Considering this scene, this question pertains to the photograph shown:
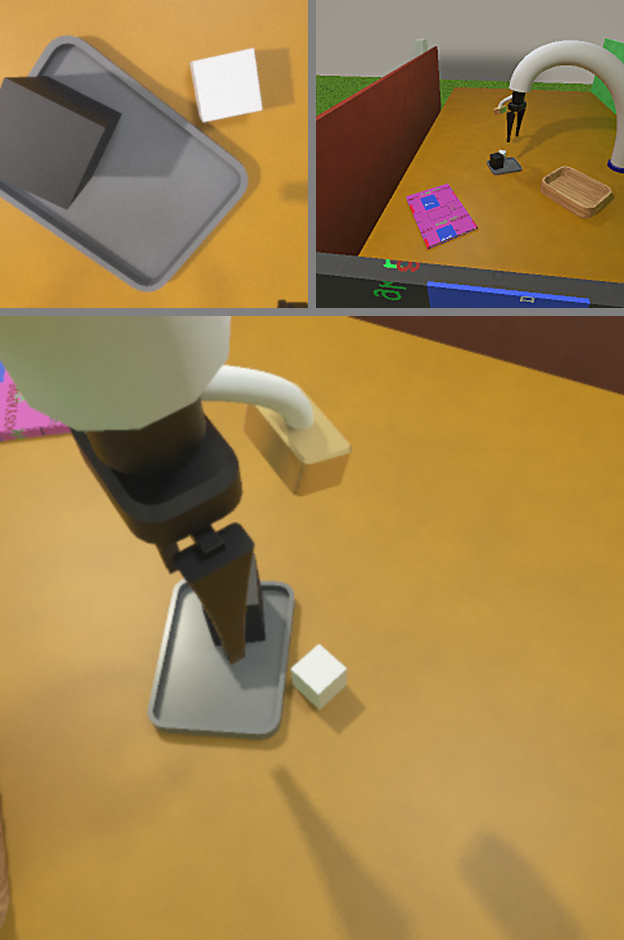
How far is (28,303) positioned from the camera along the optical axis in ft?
0.785

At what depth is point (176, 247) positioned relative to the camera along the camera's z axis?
224mm

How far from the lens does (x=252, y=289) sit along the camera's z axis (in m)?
0.230

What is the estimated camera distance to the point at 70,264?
23.2 centimetres
